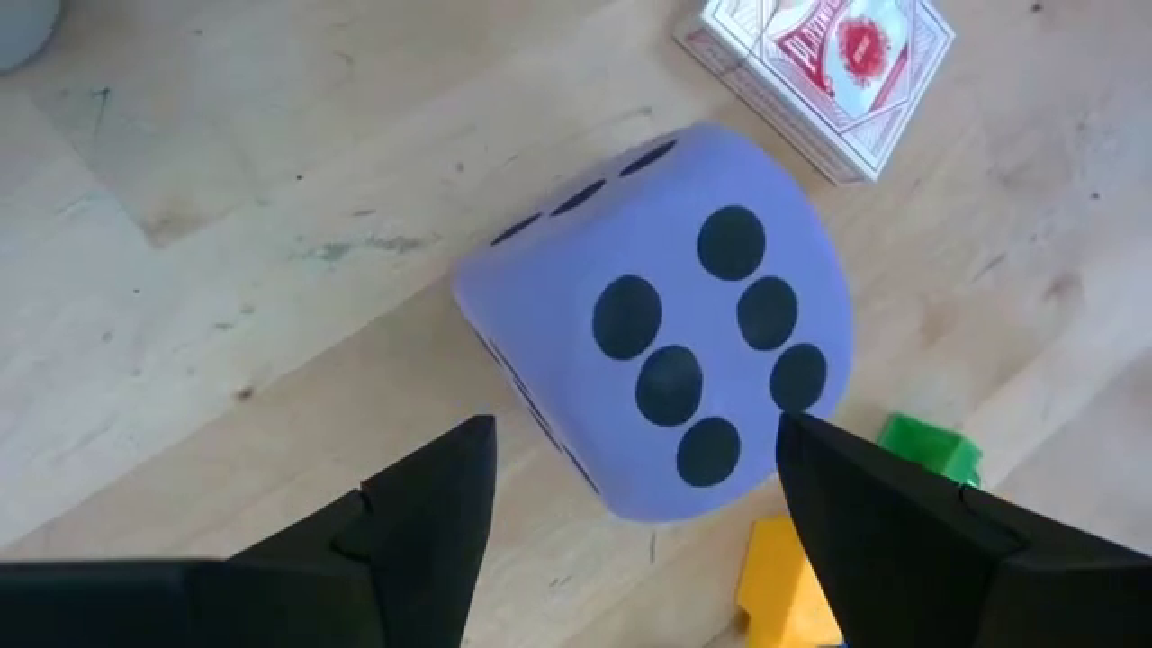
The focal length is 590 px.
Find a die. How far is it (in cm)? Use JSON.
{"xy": [675, 360], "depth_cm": 12.5}
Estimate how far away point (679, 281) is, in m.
0.12
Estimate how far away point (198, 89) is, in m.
0.15
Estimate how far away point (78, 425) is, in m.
0.15
